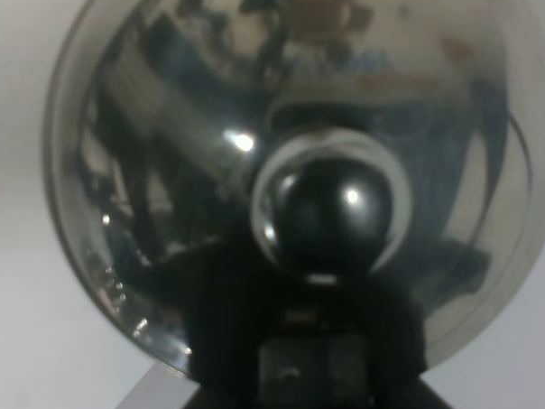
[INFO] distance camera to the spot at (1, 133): 8.1 in
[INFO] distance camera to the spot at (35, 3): 7.0 in
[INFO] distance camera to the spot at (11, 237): 10.0 in
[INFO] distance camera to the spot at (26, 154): 8.7 in
